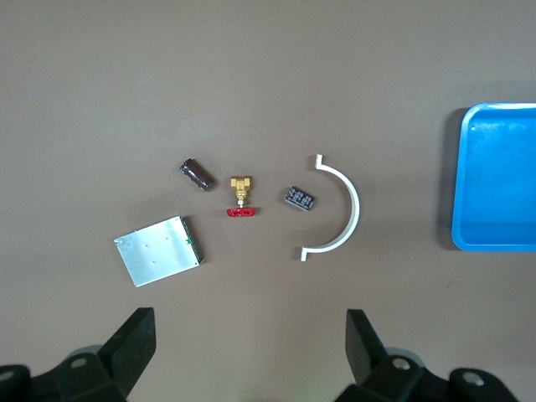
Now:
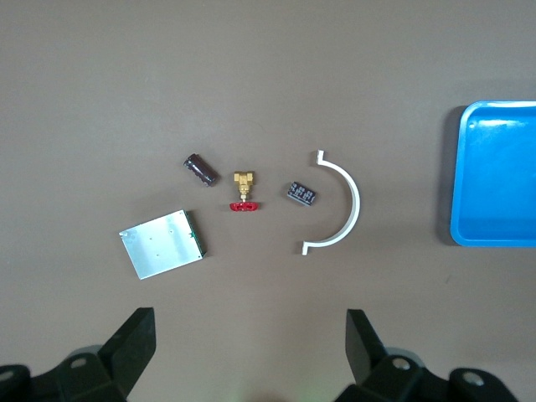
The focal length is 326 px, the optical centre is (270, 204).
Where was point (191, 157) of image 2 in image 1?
[187, 162]
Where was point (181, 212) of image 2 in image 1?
[177, 218]
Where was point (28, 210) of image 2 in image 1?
[21, 217]
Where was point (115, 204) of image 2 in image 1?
[109, 210]
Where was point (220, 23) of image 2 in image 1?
[215, 25]
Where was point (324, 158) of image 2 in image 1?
[323, 162]
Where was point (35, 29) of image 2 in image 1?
[25, 32]
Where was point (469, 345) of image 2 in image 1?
[470, 350]
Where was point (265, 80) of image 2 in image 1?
[261, 83]
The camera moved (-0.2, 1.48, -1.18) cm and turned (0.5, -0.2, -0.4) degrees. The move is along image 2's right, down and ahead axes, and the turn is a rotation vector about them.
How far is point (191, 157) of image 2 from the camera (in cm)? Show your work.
Same point in image 1: (187, 162)
Lens distortion: small
With the camera's turn undone = (187, 162) rotated by (-0.5, 0.2, 0.4) degrees = (189, 164)
Shift in y = 164 - 157 = 7 px, too small to triangulate
Depth by eye: about 59.1 cm
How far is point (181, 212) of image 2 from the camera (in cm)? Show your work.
Same point in image 1: (177, 218)
Lens distortion: small
With the camera's turn undone = (177, 218) rotated by (-0.5, 0.2, 0.4) degrees = (178, 220)
Shift in y = 220 - 212 = 8 px, too small to triangulate
Depth by eye: about 59.1 cm
